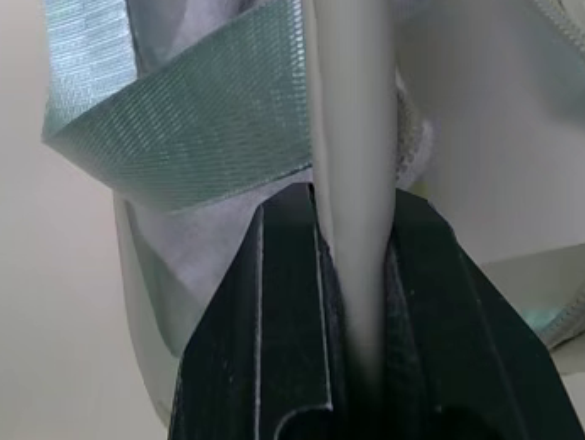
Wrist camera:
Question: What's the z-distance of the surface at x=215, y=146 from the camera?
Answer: 11.5cm

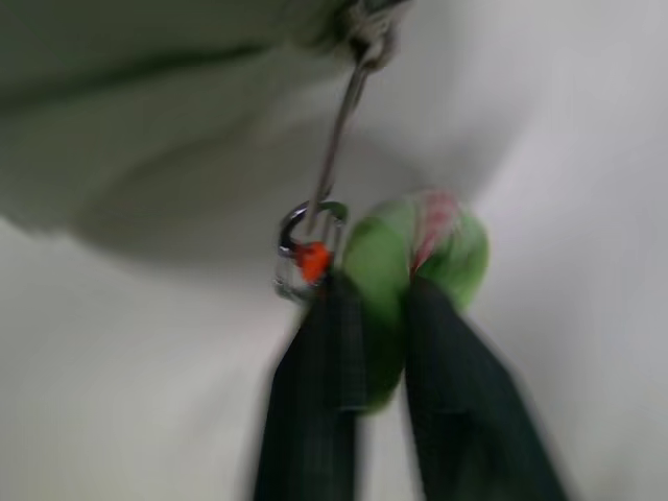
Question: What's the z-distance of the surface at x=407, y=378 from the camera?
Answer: 7.4cm

